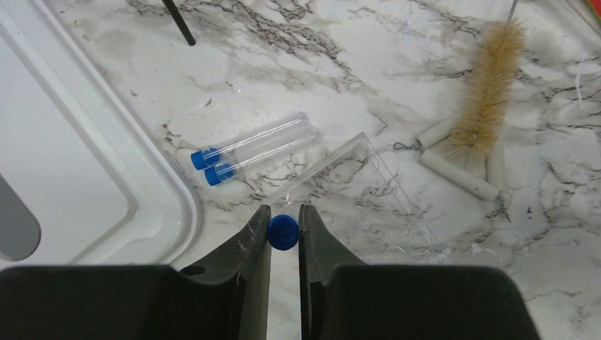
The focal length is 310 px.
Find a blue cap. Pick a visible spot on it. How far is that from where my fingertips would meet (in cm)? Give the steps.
Where the fingertips would meet: pixel (288, 212), depth ≈ 14.9 cm
Blue cap: pixel (282, 228), depth ≈ 12.2 cm
Ahead = object depth − fingertip depth = 12.2 − 14.9 = -2.7 cm
Right of the fingertips ≈ -0.1 cm
Down from the fingertips ≈ 0.3 cm
Total distance = √(ahead² + right² + down²) = √((-2.7)² + (-0.1)² + 0.3²) = 2.7 cm
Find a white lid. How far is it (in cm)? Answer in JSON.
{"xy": [103, 191], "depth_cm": 20.5}
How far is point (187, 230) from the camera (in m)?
0.208
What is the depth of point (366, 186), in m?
0.218
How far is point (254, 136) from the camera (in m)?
0.219
